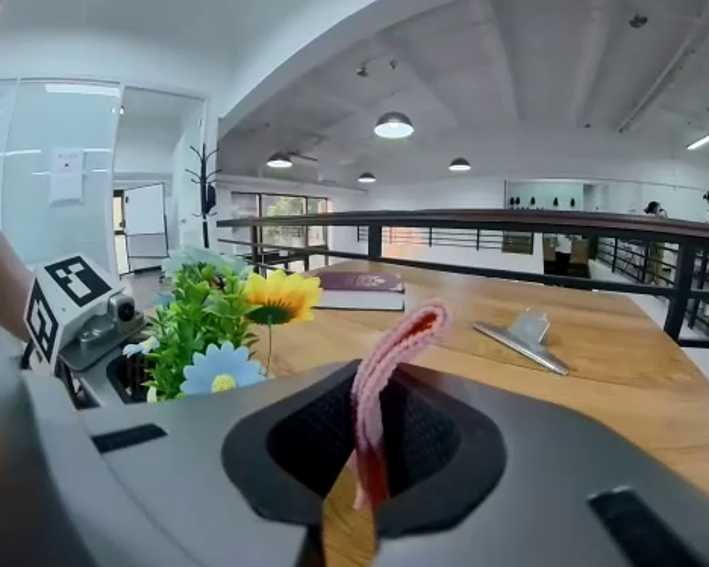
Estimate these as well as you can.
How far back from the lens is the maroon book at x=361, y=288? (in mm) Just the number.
487

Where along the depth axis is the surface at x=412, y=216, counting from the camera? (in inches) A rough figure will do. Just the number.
35

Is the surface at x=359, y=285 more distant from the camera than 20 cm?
yes

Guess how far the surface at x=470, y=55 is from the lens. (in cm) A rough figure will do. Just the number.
215

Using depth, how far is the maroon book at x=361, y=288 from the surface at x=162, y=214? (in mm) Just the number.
4535

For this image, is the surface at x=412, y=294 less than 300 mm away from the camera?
no

